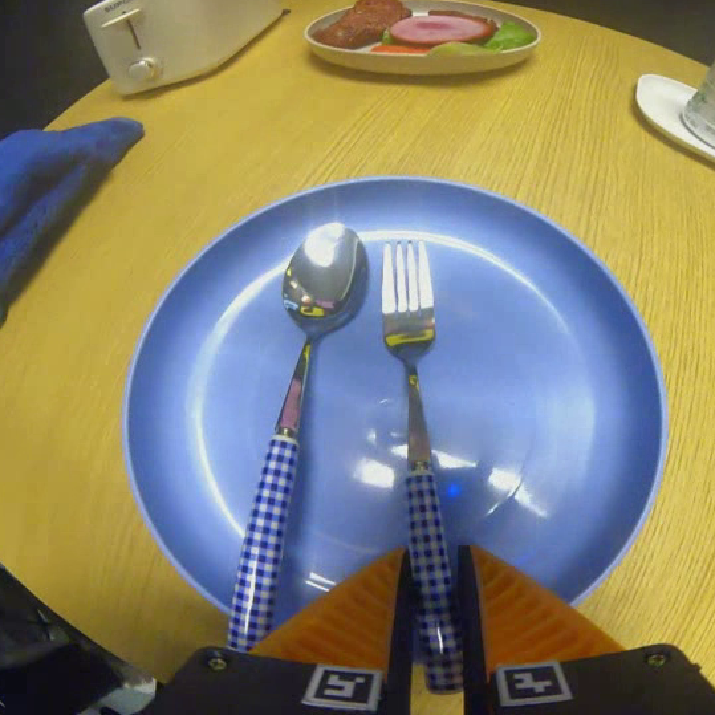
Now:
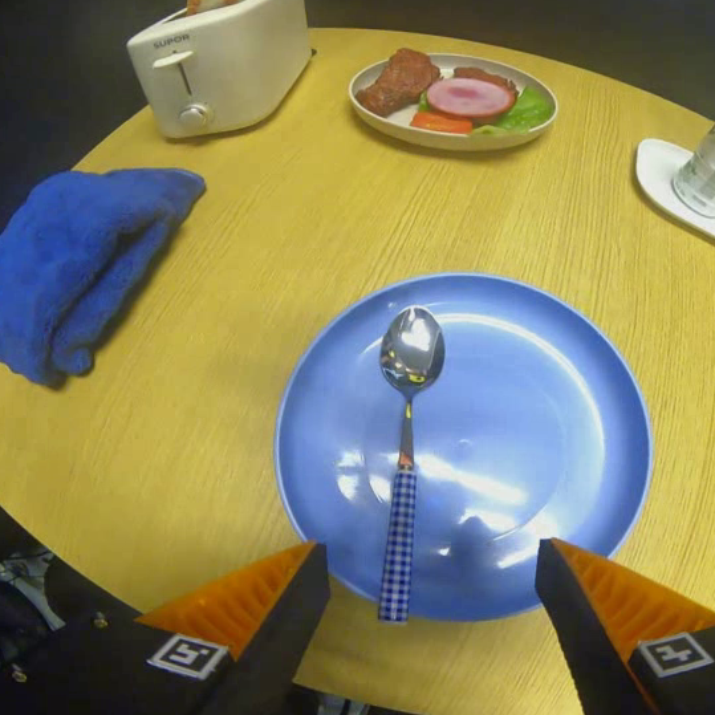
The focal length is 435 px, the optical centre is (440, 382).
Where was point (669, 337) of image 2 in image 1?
[686, 276]
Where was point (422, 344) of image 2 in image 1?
[330, 264]
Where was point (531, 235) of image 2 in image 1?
[503, 153]
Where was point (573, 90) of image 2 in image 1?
[563, 35]
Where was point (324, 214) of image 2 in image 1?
[257, 142]
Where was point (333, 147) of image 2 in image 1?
[285, 85]
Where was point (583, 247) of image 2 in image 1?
[570, 168]
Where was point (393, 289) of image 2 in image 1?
[300, 199]
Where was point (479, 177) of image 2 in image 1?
[443, 99]
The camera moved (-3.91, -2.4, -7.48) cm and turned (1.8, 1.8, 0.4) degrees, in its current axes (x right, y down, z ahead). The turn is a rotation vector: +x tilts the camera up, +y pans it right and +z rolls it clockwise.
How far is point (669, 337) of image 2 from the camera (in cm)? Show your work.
In image 1: (686, 276)
Lens distortion: too large to triangulate
Depth by eye: about 28.8 cm
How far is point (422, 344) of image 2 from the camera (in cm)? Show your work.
In image 1: (330, 264)
Lens distortion: too large to triangulate
Depth by eye: about 24.0 cm
